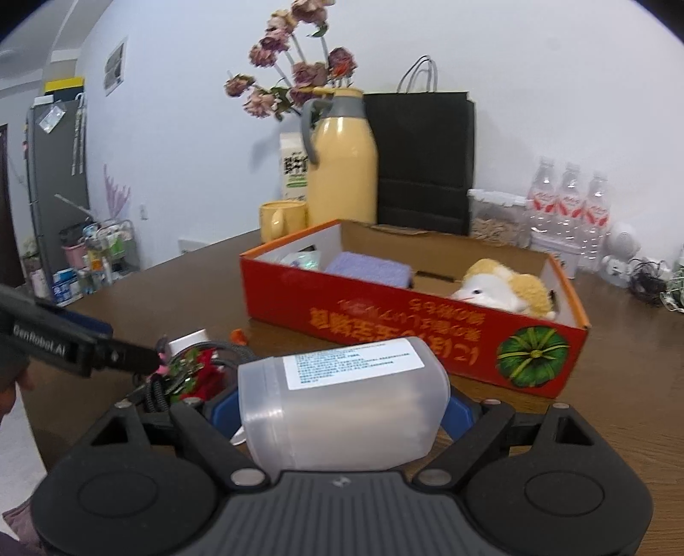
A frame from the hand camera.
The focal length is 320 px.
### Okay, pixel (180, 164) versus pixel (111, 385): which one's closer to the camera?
pixel (111, 385)

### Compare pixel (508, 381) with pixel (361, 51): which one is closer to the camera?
pixel (508, 381)

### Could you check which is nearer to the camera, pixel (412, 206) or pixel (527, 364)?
pixel (527, 364)

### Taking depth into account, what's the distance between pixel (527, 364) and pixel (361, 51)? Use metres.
approximately 0.823 meters

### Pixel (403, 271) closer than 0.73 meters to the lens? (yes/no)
yes

